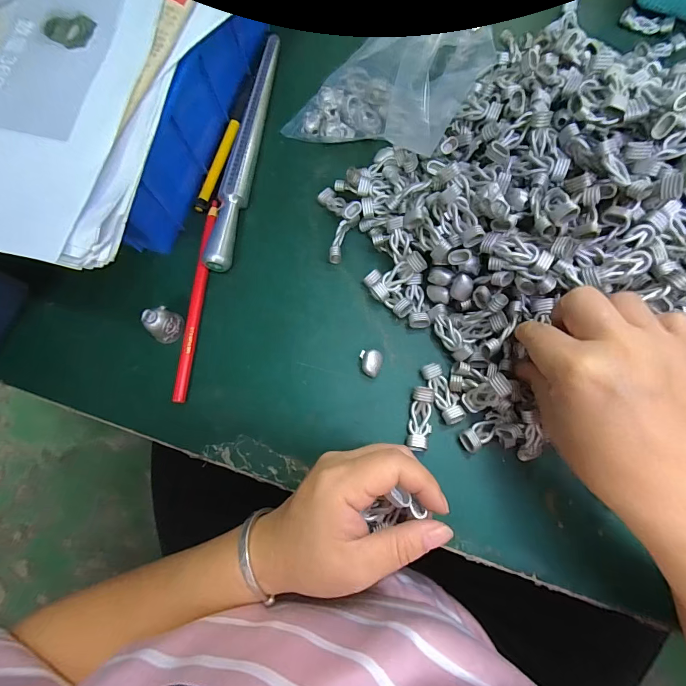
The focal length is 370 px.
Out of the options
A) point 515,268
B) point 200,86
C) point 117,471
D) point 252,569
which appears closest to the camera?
point 252,569

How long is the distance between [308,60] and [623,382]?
383 mm

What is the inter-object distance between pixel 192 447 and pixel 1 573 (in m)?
1.31

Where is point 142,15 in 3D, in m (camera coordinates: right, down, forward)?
(-0.125, -0.204, 0.230)

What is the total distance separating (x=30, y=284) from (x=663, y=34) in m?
0.60

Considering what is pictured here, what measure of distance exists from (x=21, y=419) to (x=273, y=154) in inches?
49.47

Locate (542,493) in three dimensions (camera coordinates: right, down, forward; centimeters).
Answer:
(14.1, 10.6, 26.0)

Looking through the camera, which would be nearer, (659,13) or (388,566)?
(388,566)

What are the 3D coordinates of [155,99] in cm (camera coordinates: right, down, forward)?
(-11.8, -15.4, 23.3)

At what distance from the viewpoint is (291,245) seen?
0.31 m

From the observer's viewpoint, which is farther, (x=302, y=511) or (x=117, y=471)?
(x=117, y=471)

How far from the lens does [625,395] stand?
6.97 inches

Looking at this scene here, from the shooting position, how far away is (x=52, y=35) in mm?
230

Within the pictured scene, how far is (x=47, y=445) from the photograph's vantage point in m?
1.09

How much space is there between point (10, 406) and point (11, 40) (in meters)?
1.24

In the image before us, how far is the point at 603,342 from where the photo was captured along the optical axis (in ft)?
0.62

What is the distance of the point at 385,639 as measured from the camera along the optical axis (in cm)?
21.7

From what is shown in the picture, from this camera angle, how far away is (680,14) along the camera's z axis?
0.34 metres

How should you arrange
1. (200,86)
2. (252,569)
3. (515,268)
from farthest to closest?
(200,86)
(515,268)
(252,569)

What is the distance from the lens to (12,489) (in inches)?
42.86

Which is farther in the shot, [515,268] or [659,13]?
[659,13]

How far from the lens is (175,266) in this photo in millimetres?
315

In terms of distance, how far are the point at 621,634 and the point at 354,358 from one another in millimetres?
432
